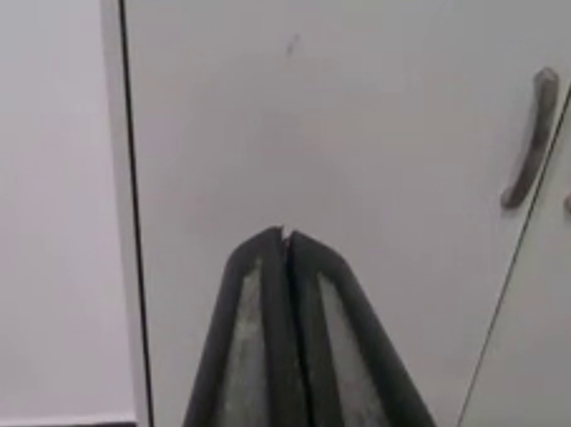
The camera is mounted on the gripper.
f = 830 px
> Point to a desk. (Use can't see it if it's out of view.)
can't see it
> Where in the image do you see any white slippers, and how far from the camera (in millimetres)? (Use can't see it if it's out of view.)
can't see it
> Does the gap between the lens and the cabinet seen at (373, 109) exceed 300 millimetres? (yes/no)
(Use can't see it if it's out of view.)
yes
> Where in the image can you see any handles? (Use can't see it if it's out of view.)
(539, 139)
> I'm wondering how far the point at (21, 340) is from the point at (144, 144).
around 610 millimetres
